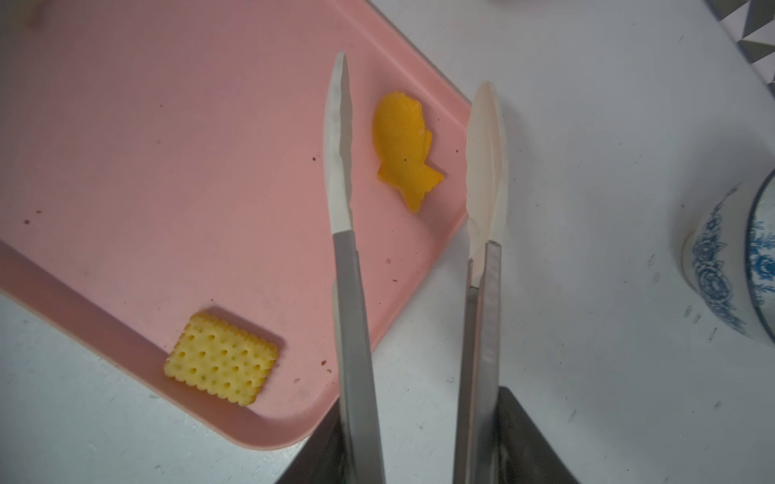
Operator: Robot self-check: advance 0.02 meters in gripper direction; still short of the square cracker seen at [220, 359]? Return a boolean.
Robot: true
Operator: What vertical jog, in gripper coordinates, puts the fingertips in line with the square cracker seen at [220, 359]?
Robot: You'd move 0.024 meters down.
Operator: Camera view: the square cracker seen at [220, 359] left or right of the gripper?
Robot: Left, no doubt.
